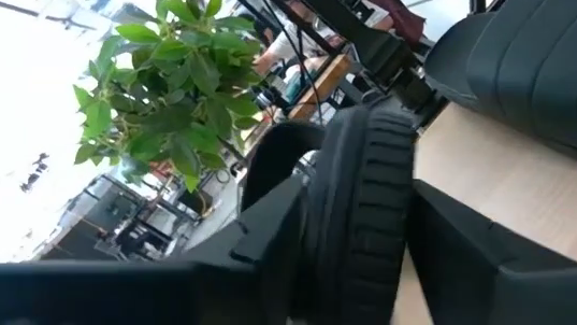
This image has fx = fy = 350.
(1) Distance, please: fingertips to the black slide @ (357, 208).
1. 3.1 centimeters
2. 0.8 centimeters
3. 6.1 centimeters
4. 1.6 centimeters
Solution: 1
